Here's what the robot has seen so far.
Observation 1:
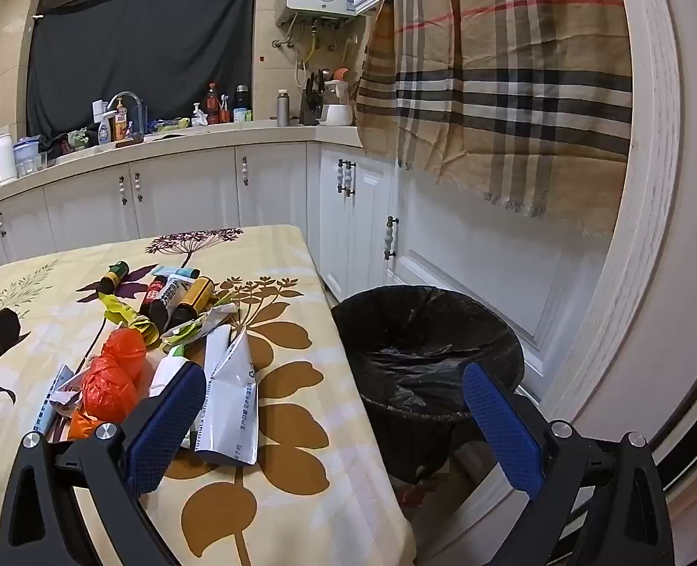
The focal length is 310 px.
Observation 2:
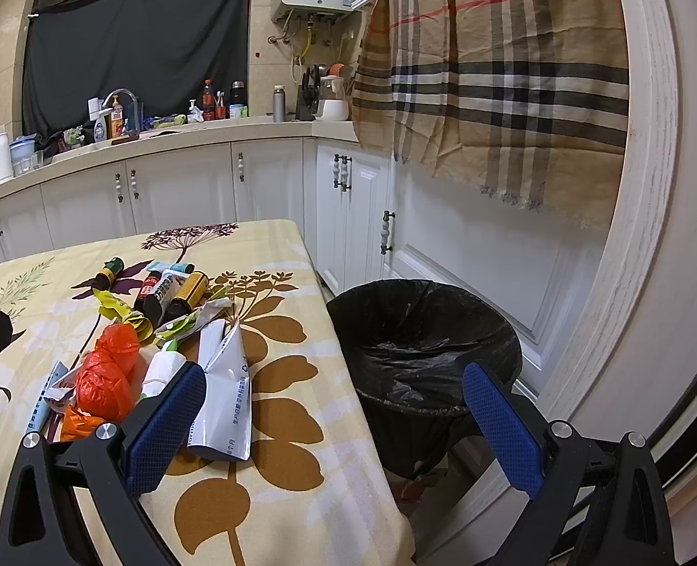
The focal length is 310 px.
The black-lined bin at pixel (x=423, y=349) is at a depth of 49 centimetres.
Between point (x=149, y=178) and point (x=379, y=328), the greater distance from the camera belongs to point (x=149, y=178).
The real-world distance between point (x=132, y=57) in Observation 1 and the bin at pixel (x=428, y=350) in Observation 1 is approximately 200 centimetres.
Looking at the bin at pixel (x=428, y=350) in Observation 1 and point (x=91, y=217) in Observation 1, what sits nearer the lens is the bin at pixel (x=428, y=350) in Observation 1.
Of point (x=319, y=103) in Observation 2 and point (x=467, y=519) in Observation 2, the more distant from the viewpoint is point (x=319, y=103) in Observation 2.
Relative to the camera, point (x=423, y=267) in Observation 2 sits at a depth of 70 centimetres.
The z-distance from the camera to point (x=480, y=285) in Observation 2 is 54 centimetres.
